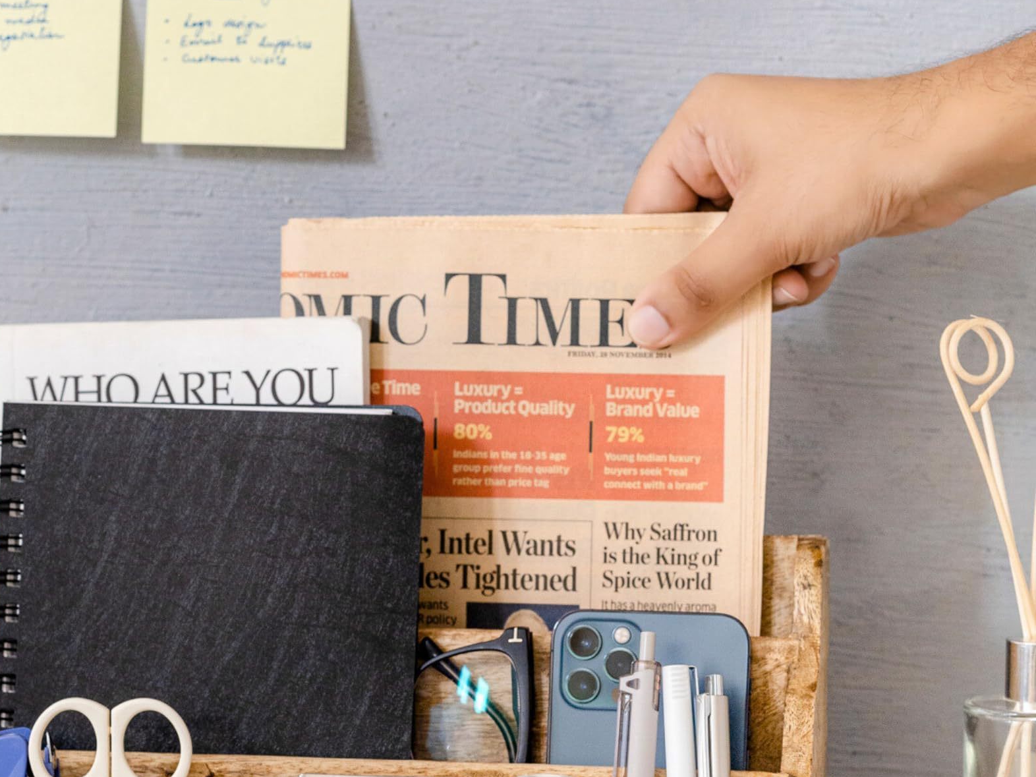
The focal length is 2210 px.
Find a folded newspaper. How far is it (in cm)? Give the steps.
Position in the image: (557, 409)
Edge pixels: (290, 223), (760, 600)
Span in pixels = √((760 - 290)² + (600 - 223)²) = 603 px
Physical span ≈ 22.3 cm
Distance from the camera = focal length × physical span / span in pixels = 2210 × 22.3 / 603 = 81.7 cm
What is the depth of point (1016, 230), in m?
0.875
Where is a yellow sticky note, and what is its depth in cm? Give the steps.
Position in the image: (246, 46)
Edge pixels: (147, 46), (346, 46)
Span in pixels = 346 - 147 = 199 px
Physical span ≈ 8.0 cm
Distance from the camera = focal length × physical span / span in pixels = 2210 × 8.0 / 199 = 88.8 cm
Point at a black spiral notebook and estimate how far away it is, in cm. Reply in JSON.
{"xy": [210, 574], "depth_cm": 79.1}
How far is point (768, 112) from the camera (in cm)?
82.1
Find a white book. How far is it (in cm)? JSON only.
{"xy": [184, 363], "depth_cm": 82.7}
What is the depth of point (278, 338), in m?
0.820
